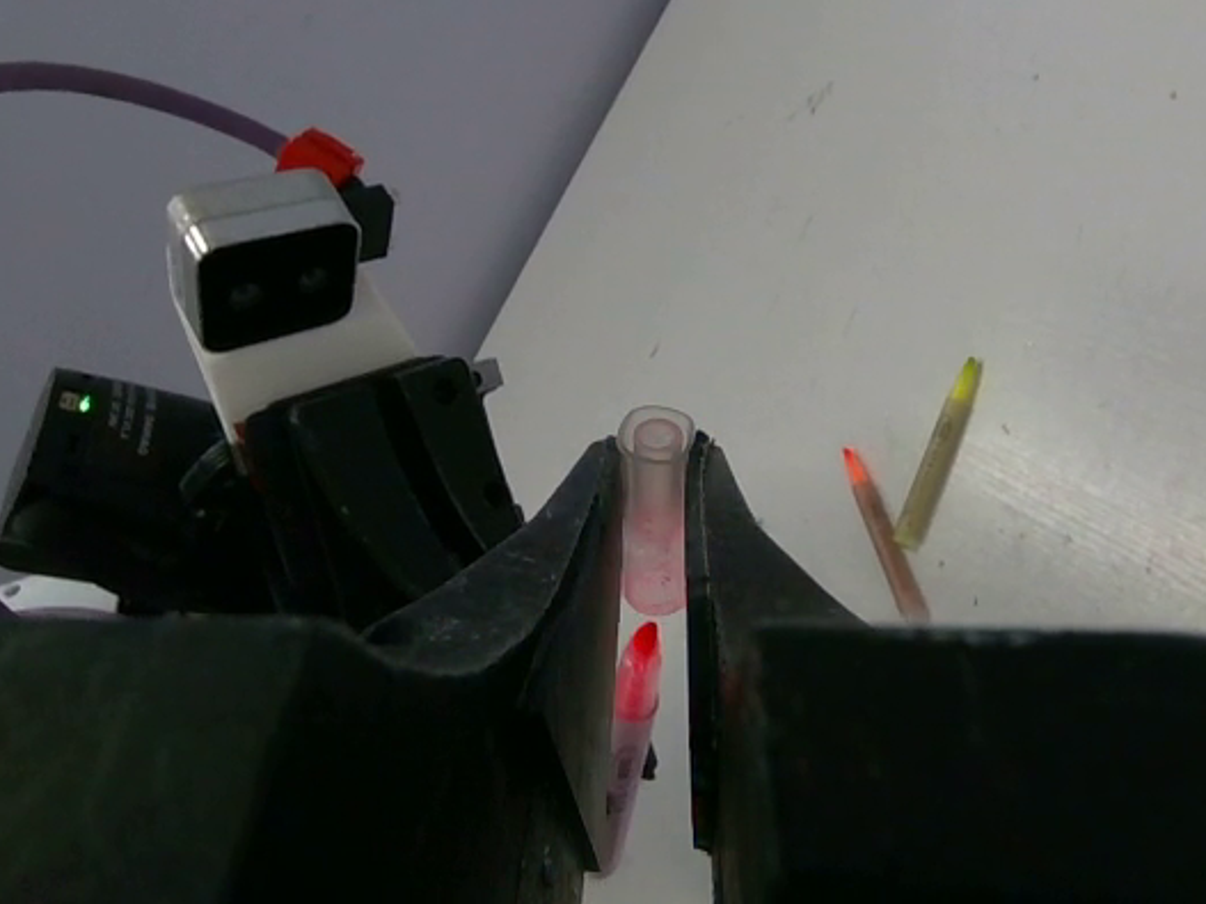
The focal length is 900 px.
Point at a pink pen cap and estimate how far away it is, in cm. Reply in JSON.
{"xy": [657, 435], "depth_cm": 14.7}
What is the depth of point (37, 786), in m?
0.031
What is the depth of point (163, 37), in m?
0.634
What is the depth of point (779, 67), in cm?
69.0
